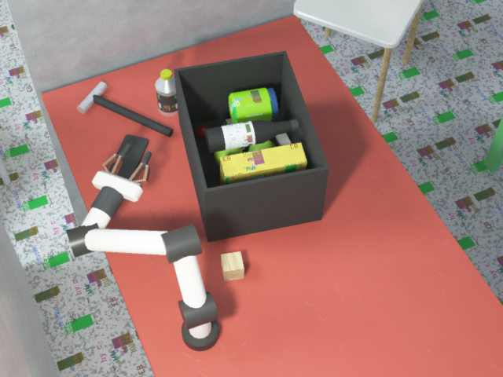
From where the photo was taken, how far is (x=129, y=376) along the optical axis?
8.688 feet

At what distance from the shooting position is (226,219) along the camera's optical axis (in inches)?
75.47

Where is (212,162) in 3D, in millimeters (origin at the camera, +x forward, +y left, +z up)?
(2125, 105, 69)

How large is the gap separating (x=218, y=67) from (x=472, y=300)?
867 mm

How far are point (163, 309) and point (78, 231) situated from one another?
0.926ft

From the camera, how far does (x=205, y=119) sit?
2.20 metres

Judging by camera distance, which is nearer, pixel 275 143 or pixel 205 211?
pixel 205 211

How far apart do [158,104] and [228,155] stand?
37.8cm

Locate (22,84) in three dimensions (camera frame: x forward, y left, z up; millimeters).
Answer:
(3418, 998, 454)

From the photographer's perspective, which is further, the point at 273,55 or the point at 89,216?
the point at 273,55

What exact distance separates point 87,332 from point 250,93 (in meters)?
1.17

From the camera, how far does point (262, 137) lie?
1942 millimetres

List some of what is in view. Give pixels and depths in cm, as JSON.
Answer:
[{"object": "cube", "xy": [232, 266], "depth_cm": 188.6}]

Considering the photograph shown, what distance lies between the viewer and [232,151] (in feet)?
6.57

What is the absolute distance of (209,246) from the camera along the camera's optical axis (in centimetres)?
197.5

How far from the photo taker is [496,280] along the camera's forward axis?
287.2 centimetres

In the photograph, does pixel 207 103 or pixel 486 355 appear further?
pixel 207 103

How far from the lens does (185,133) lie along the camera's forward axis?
2.02 m
